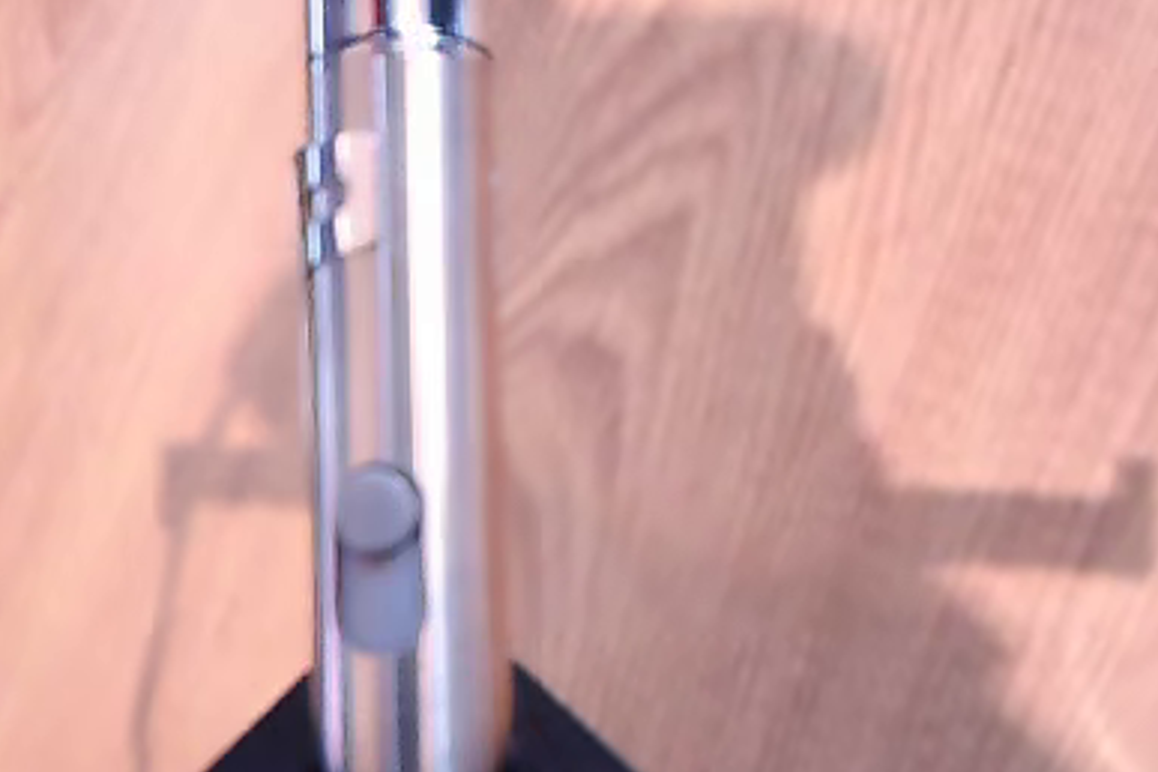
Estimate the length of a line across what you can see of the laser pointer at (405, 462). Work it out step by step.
Real size ≈ 1.3 cm
Edges: (311, 466), (481, 459)
Size in pixels = √((481 − 311)² + (466 − 459)²) = 170 px
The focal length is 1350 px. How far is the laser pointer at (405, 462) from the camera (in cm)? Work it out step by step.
Distance = focal length × real size ÷ size in pixels = 1350 × 1.3 ÷ 170 = 10.3 cm
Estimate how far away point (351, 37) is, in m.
0.109
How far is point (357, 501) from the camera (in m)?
0.103
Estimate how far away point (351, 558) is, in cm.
10.4
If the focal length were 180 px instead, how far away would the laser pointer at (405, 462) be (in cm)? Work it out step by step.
Distance = focal length × real size ÷ size in pixels = 180 × 1.3 ÷ 170 = 1.4 cm
